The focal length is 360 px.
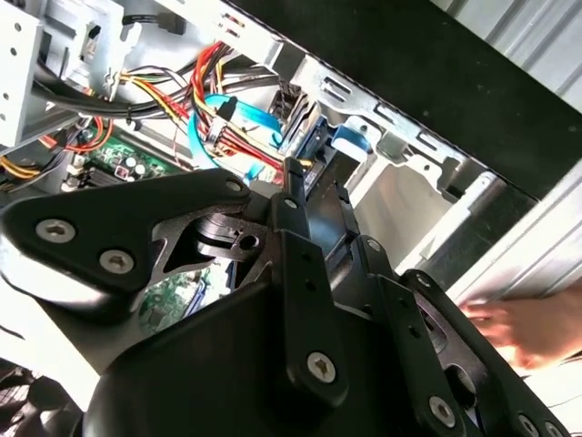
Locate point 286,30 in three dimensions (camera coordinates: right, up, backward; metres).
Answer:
(-0.001, 0.067, -0.128)

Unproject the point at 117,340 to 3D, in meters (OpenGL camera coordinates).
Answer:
(-0.032, -0.023, -0.067)

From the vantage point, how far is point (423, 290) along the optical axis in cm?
11.6

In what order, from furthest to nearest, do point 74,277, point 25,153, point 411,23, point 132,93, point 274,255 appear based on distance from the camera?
point 25,153 > point 132,93 > point 411,23 > point 274,255 > point 74,277

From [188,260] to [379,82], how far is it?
95 millimetres

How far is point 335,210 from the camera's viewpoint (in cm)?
14.3

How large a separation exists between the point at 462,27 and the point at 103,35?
219mm

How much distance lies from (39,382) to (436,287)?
0.371 m

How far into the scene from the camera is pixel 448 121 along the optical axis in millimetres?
142

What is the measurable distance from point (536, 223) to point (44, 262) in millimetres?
422

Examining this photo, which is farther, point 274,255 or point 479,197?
point 479,197

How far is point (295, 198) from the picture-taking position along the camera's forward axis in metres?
0.124

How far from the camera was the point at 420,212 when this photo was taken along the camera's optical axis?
0.229 metres

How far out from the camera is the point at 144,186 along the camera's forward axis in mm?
91

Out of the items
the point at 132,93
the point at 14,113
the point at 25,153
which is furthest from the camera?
the point at 25,153

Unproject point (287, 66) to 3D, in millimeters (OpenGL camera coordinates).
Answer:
(-1, 58, -140)

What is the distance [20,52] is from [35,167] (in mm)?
190

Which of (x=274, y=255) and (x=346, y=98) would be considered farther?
(x=346, y=98)

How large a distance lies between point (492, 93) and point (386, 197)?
0.519 ft

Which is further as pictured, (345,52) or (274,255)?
(345,52)

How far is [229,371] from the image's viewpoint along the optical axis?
6.4 centimetres

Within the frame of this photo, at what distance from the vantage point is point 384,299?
0.093m

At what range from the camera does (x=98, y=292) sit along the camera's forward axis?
6.4cm
